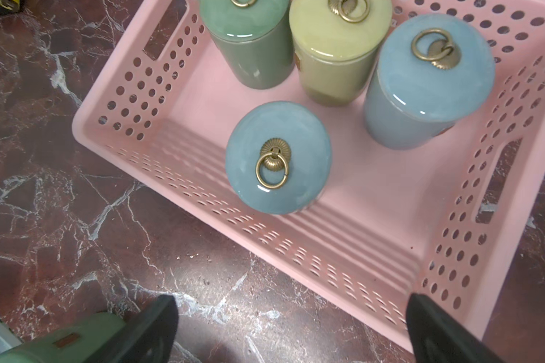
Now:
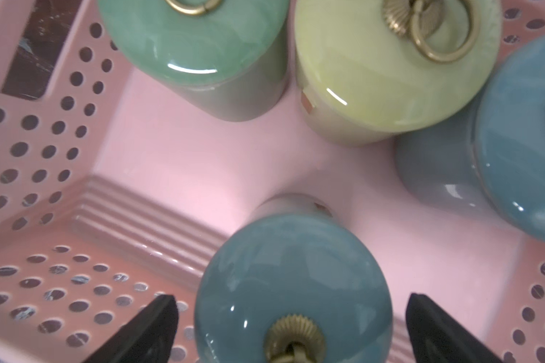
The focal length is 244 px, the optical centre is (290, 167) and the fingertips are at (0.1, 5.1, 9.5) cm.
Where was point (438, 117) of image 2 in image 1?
[360, 53]
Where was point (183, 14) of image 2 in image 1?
[237, 6]
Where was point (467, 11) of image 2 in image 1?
[365, 1]
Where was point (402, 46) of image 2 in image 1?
[337, 18]
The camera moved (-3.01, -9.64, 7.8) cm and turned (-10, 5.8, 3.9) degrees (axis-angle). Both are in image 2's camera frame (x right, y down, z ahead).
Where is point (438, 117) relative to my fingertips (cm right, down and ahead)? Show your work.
In image 1: (360, 53)
Lens distortion: small, but non-square pixels can throw off triangulation
Depth: about 9.3 cm
Right of the camera = (x - centre x) * depth / focal length = (438 - 290) * 9.3 / 244 = 5.6 cm
Down from the camera = (y - centre y) * depth / focal length = (117 - 167) * 9.3 / 244 = -1.9 cm
Offset = (right, down, depth) - fingertips = (5.6, -1.9, 9.3) - (0.1, 5.1, 9.5) = (5.5, -7.0, -0.2) cm
If I closed now, would that point be between the fingertips? no
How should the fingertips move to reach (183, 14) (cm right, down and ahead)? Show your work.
In image 1: (237, 6)
Lens distortion: small, but non-square pixels can throw off triangulation
Depth: about 9.0 cm
Right of the camera: about -3.9 cm
Down from the camera: about -5.3 cm
Offset = (right, down, depth) - fingertips = (-3.9, -5.3, 9.0) - (0.1, 5.1, 9.5) = (-4.0, -10.4, -0.5) cm
If I closed now, would that point be between the fingertips? no
